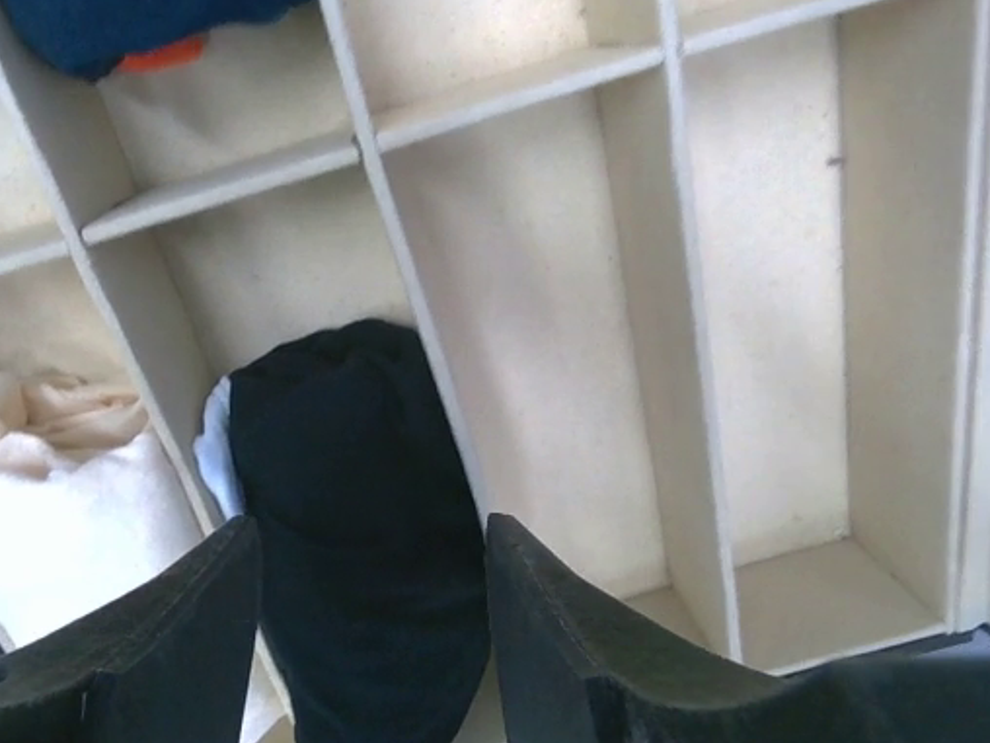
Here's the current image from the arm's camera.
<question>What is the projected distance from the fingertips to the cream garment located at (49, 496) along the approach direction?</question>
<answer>0.012 meters</answer>
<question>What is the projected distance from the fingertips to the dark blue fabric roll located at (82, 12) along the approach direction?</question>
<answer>0.056 meters</answer>
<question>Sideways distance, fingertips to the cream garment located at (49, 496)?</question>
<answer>left: 0.068 meters</answer>
